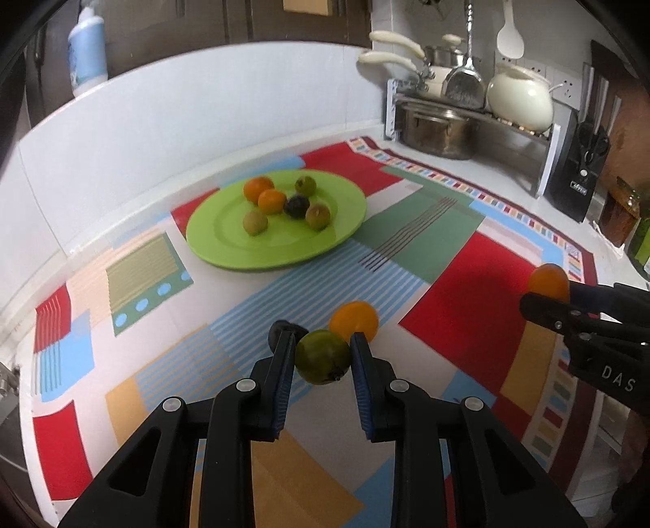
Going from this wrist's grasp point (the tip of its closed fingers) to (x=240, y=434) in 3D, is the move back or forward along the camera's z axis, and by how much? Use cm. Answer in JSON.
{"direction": "back", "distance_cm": 7.8}

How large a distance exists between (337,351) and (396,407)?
4.2cm

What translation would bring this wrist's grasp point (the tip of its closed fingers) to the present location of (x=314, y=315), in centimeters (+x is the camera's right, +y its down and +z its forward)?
(-0.6, -0.3, 6.4)

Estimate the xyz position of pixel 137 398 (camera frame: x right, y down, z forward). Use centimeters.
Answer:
(-14.7, 9.8, 14.0)

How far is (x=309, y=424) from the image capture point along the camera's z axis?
0.443 ft

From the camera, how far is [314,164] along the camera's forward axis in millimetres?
407

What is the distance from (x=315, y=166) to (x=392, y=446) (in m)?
0.407

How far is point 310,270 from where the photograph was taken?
0.232 m

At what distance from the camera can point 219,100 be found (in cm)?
28.3

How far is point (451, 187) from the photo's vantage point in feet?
1.168

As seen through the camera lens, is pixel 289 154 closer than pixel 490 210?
No

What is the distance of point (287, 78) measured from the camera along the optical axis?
329mm

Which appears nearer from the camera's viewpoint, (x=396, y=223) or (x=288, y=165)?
(x=396, y=223)

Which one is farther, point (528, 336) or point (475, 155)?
point (475, 155)

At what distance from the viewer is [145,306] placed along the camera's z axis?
0.681ft

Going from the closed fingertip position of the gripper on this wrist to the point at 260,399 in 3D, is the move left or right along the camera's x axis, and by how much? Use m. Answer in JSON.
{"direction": "left", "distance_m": 0.019}

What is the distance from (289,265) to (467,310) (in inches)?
6.65

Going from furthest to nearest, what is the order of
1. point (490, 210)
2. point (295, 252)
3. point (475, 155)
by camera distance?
point (475, 155), point (490, 210), point (295, 252)

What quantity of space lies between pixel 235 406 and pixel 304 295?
0.495ft

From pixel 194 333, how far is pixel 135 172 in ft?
0.851

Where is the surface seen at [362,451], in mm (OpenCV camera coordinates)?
(24, 105, 120)

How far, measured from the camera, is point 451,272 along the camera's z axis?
0.220 metres

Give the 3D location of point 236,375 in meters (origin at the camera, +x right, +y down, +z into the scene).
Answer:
(-0.061, 0.071, 0.160)

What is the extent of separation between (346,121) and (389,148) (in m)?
0.115

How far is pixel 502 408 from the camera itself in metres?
0.124

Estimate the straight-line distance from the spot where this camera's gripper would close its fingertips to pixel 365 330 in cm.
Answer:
4.0

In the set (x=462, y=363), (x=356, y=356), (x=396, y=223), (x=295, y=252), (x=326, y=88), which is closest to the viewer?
(x=356, y=356)
